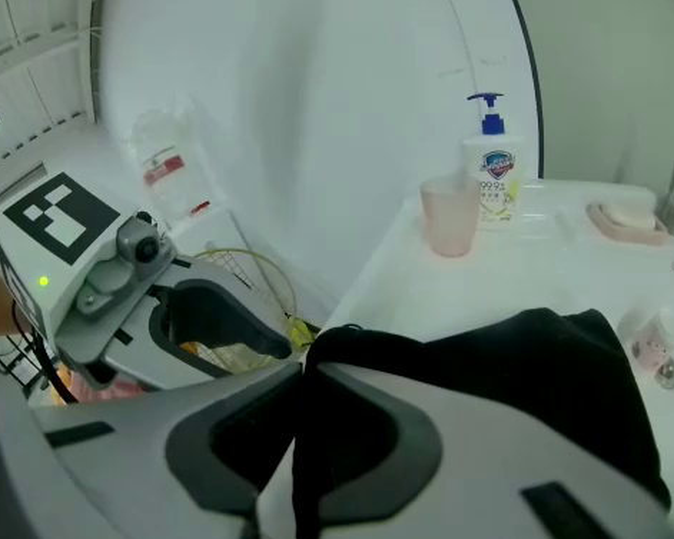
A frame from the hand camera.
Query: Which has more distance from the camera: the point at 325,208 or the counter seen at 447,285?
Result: The point at 325,208
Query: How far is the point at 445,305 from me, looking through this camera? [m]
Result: Roughly 0.242 meters
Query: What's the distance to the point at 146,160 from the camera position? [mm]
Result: Roughly 618 millimeters
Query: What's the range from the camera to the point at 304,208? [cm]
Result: Roughly 64.1 centimeters
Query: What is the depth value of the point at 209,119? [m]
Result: Roughly 0.595 meters
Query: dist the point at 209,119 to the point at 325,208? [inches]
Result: Roughly 22.0 inches
